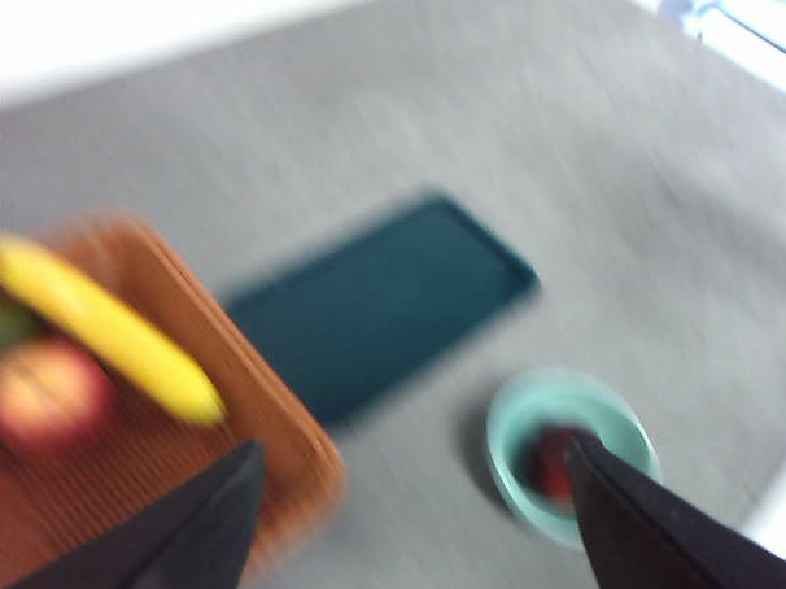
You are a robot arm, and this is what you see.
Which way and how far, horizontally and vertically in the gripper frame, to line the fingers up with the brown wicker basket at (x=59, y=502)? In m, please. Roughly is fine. left: 0.24; down: 0.18
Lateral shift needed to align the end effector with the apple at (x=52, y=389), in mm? left: 224
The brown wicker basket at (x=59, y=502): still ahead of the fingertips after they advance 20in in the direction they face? No.
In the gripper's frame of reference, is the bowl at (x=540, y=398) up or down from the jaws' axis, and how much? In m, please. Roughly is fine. down: 0.16
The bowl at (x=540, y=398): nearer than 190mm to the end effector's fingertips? No.
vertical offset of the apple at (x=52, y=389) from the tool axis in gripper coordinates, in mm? down: 99
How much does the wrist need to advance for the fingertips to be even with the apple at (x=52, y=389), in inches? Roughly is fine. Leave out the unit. 8
